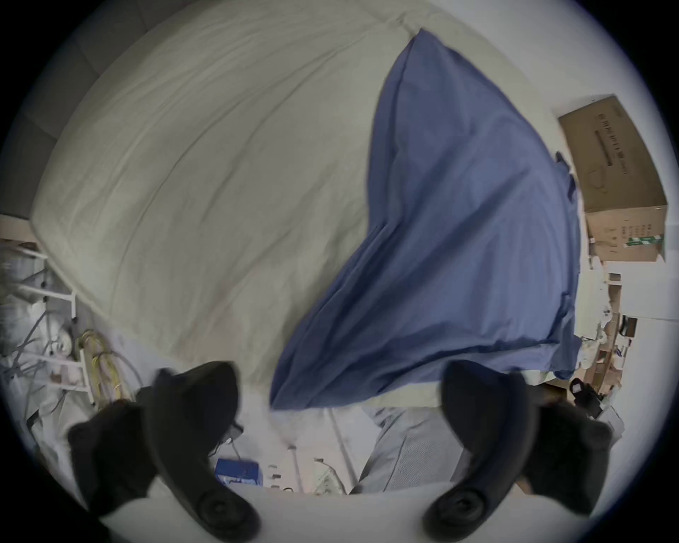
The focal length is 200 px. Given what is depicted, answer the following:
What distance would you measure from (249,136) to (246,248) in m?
0.081

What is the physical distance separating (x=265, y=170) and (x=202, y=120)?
7.5 cm

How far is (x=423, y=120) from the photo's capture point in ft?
0.435

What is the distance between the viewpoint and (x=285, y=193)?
0.121 metres

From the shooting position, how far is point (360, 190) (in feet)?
0.438

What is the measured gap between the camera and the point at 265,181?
117 mm

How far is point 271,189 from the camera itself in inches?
4.69

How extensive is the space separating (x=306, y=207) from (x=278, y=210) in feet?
0.060

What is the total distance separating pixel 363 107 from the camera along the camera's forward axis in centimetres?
12.6

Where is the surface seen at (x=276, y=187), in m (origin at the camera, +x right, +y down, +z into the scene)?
(-0.041, -0.055, 0.120)

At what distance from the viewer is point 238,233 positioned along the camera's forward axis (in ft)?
0.390

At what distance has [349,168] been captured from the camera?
0.130 metres

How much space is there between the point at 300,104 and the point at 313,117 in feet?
0.054

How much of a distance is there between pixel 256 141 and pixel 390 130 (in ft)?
0.334

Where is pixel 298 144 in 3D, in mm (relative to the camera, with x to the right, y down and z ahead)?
(-29, -89, 119)

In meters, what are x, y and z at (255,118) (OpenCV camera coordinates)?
(-0.061, -0.111, 0.109)

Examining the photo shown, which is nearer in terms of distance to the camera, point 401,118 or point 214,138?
point 214,138

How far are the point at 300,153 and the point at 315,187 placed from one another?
0.028 meters

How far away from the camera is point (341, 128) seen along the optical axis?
0.408 feet
